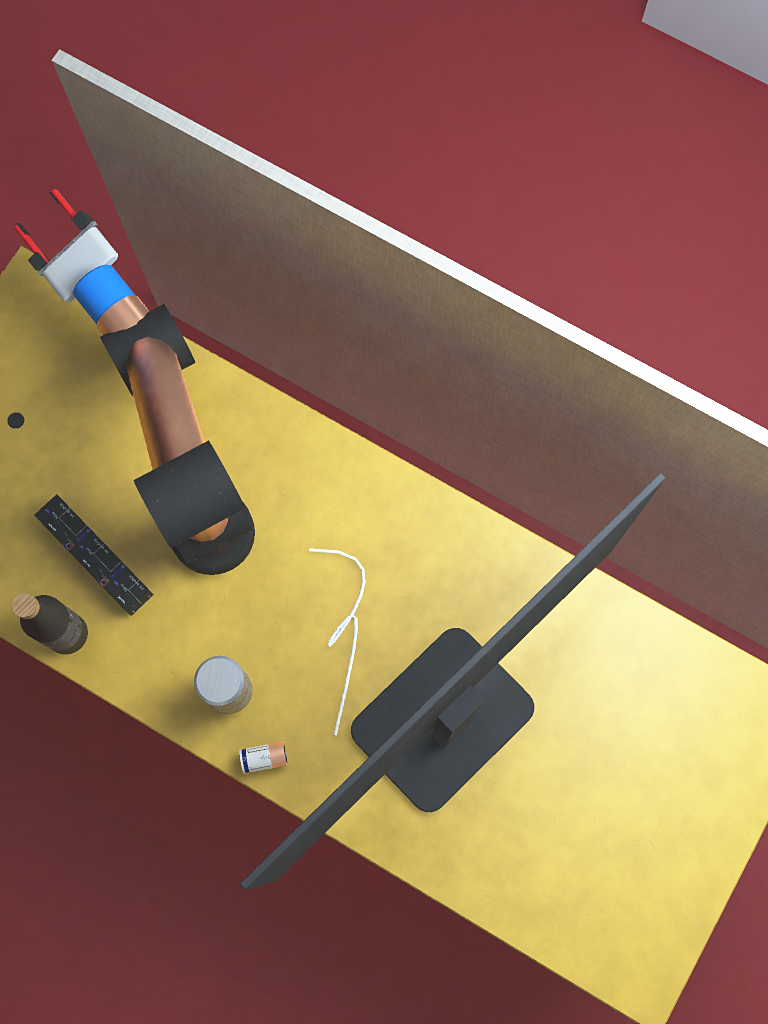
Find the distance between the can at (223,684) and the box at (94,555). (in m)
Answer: Roughly 0.29 m.
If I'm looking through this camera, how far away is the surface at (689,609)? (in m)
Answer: I'd estimate 2.62 m.
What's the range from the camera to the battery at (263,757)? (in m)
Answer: 1.86 m or so.
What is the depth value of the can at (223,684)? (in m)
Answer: Close to 1.80 m.
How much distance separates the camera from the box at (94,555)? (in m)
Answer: Looks like 1.92 m.
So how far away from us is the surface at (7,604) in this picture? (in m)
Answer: The depth is 1.95 m.
